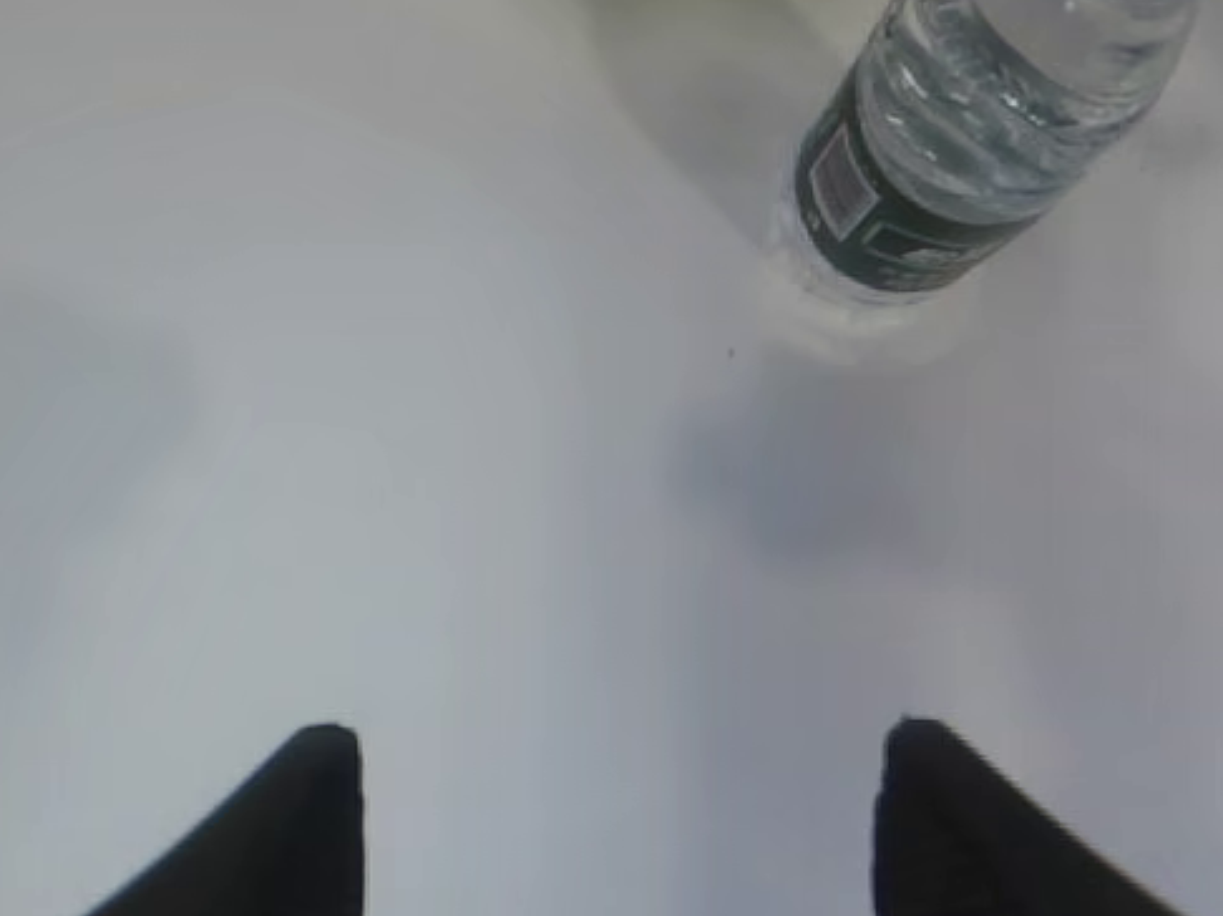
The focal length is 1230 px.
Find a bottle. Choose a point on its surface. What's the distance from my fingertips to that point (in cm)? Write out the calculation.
Where the fingertips would meet: pixel (620, 811), depth ≈ 12.0 cm
Bottle: pixel (977, 111), depth ≈ 26.2 cm
Ahead = object depth - fingertip depth = 26.2 - 12.0 = 14.2 cm
Right of the fingertips ≈ 7.8 cm
Down from the fingertips ≈ -11.0 cm
Straight-line distance = sqrt(ahead^2 + right^2 + down^2) = sqrt(14.2^2 + 7.8^2 + (-11.0)^2) = 19.6 cm
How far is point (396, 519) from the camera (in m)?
0.342
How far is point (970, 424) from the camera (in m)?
0.367
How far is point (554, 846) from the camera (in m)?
0.334
